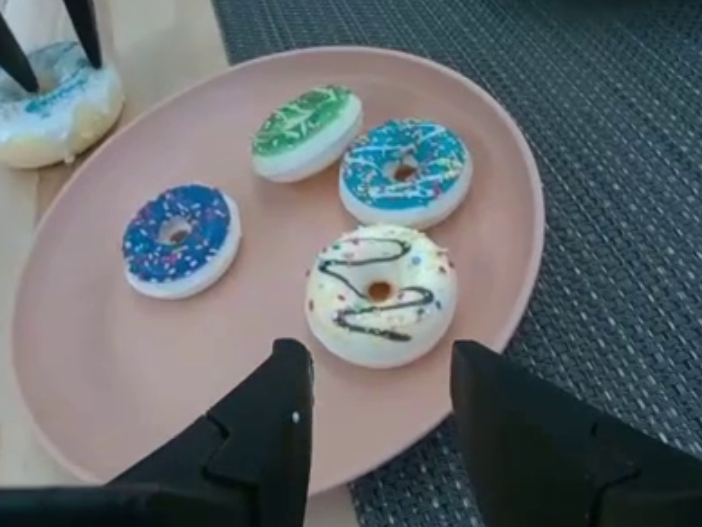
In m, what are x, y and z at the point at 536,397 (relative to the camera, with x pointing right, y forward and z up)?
(0.025, 0.081, -0.018)

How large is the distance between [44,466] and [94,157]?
5.05 inches

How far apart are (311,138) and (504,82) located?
97mm

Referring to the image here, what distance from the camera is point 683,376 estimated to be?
0.171 metres

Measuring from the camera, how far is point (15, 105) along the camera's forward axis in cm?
29.1

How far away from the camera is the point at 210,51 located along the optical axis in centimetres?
33.6

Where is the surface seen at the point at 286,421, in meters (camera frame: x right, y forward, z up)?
(-0.008, 0.073, -0.020)

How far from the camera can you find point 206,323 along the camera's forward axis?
21.5cm

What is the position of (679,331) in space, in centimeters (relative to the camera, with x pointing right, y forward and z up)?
(9.8, 17.9, -2.0)

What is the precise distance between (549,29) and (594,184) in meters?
0.098

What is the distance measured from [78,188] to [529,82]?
0.654ft

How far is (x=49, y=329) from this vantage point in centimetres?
21.1

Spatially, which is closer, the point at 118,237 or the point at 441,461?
the point at 441,461

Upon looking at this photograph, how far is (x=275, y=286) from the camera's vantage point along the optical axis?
0.715 ft

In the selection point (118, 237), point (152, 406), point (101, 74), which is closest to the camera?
point (152, 406)

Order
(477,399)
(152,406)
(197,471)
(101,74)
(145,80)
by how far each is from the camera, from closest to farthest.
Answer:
1. (197,471)
2. (477,399)
3. (152,406)
4. (101,74)
5. (145,80)

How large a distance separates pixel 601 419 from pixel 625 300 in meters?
0.127

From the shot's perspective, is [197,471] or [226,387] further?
[226,387]

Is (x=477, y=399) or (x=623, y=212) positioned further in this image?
(x=623, y=212)

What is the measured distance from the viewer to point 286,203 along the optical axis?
242 millimetres

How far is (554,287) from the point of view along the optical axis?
0.197m

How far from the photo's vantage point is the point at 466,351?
0.101 m

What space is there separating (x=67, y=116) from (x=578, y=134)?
0.237 m
